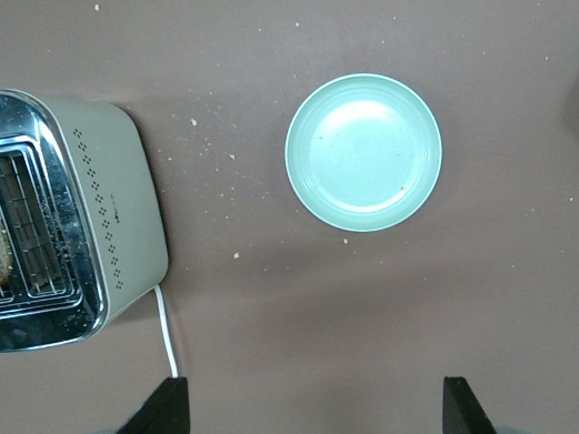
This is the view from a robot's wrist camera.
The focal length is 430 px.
The toaster seen at (70,191) within 25 inches of the fingers' ends? Return a boolean.
True

Forward gap along the gripper's axis between gripper tips and the blue plate seen at (365,147), in inches? Tell me briefly.
16.1 inches.

L/R offset to the blue plate seen at (365,147) from the tips, in inches? Tell me briefly.
Approximately 1.4 inches right.

Which way, up or down in the wrist camera picture, should the jaws move so they point straight at the blue plate seen at (365,147)? Tell me briefly.
The gripper should go up.

